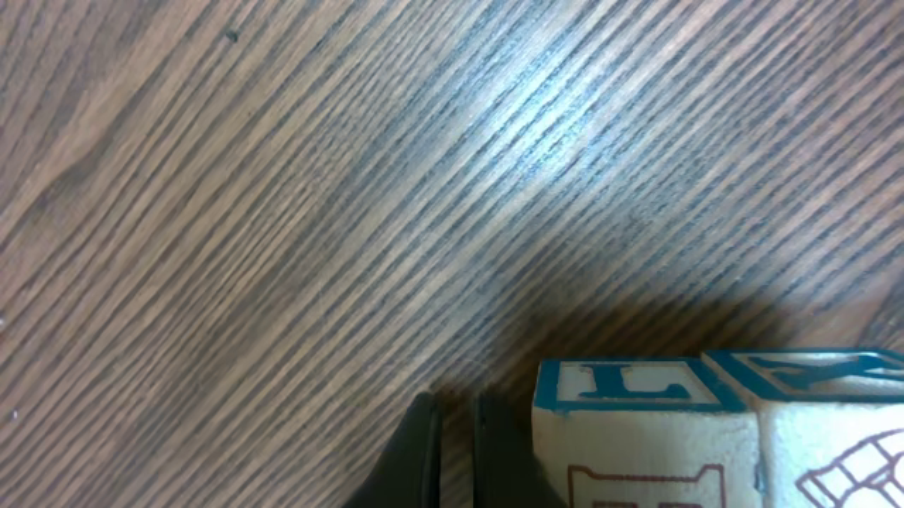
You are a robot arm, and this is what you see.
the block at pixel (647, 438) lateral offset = 1.1 in to the right
